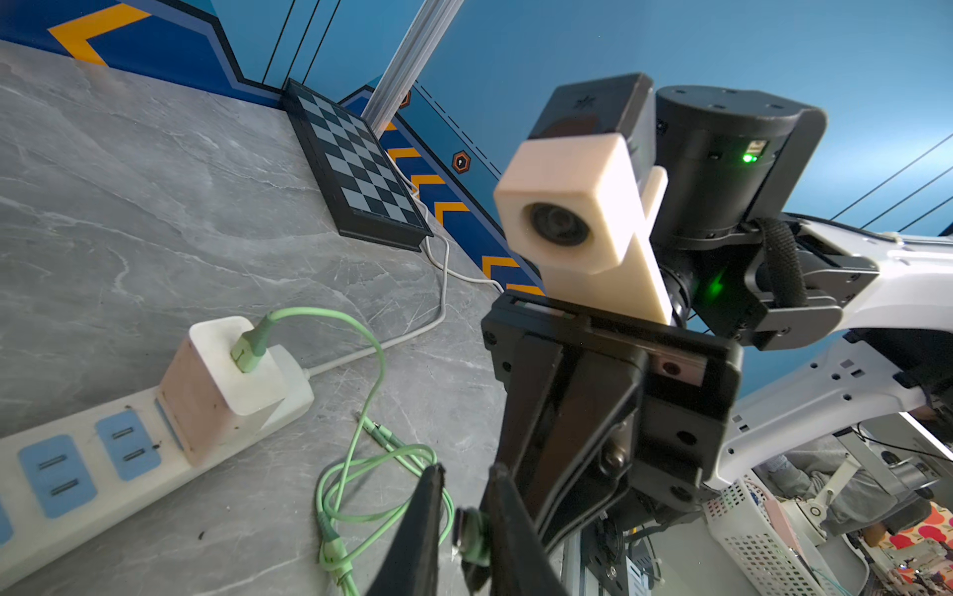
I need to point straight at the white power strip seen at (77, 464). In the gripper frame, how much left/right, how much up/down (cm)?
left: 18.1, then down: 4.9
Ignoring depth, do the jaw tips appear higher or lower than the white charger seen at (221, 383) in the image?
lower
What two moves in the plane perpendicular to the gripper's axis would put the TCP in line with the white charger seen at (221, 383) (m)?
left: 0.121, then down: 0.024
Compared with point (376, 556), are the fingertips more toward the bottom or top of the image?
top
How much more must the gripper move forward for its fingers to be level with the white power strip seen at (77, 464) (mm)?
42
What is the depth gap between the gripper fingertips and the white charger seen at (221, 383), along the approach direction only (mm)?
66
